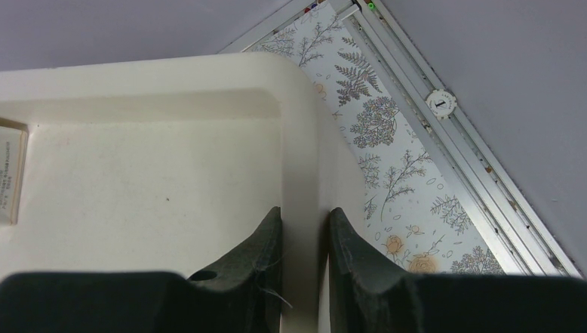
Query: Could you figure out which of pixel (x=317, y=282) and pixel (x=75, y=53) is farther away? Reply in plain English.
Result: Depth comparison of pixel (x=317, y=282) and pixel (x=75, y=53): the farther is pixel (x=75, y=53).
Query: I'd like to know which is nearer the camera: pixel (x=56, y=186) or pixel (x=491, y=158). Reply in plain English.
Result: Between pixel (x=491, y=158) and pixel (x=56, y=186), the nearer to the camera turns out to be pixel (x=56, y=186).
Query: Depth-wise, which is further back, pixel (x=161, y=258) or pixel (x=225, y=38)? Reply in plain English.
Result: Given pixel (x=161, y=258) and pixel (x=225, y=38), the farther one from the lens is pixel (x=225, y=38).
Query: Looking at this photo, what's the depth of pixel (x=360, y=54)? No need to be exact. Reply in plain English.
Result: The camera sees pixel (x=360, y=54) at a depth of 407 mm.
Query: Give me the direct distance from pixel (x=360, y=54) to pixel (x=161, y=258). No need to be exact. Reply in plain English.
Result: Between pixel (x=360, y=54) and pixel (x=161, y=258), the distance is 337 mm.
